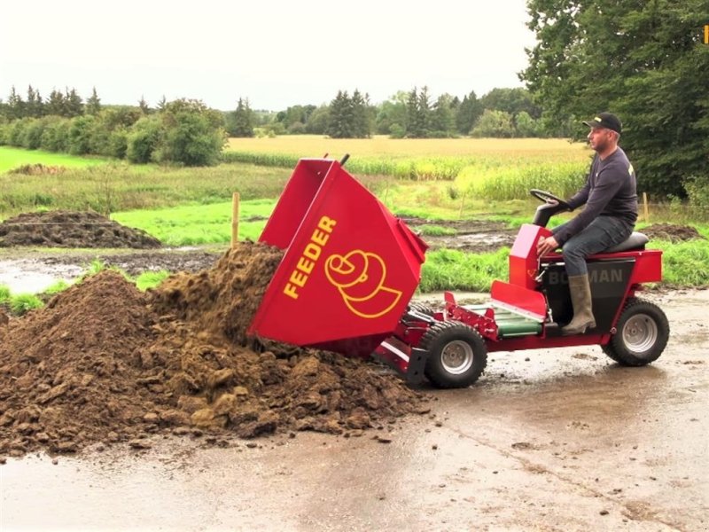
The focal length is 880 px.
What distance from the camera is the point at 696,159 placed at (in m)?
30.1

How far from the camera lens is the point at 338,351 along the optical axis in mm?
7137

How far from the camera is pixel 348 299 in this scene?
6828 mm

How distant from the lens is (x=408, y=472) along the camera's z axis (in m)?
5.59

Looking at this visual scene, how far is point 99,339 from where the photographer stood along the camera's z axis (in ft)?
22.6

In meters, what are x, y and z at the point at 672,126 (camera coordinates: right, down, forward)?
(11.10, -4.88, 30.59)

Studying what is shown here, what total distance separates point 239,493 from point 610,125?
4640mm

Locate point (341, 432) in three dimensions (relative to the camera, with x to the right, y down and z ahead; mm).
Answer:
(-91, 1179, 6215)

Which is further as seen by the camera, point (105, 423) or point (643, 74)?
point (643, 74)

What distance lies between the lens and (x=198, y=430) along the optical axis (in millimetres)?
6133

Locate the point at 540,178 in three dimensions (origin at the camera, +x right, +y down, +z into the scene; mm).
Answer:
(7505, -3529, 35406)

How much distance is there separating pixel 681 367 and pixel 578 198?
1896 millimetres

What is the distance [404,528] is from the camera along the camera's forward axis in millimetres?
4715

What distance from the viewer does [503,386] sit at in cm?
771

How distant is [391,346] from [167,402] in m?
2.07

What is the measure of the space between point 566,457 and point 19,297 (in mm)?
7352

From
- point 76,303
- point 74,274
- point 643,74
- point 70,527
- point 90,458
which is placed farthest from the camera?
point 643,74

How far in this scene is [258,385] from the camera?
6.62 m

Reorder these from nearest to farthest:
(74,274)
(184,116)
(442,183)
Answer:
1. (74,274)
2. (442,183)
3. (184,116)

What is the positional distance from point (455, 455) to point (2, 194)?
3416 cm

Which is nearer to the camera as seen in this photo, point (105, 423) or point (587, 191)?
point (105, 423)

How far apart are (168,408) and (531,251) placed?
11.2ft

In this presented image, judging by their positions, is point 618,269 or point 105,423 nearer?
point 105,423
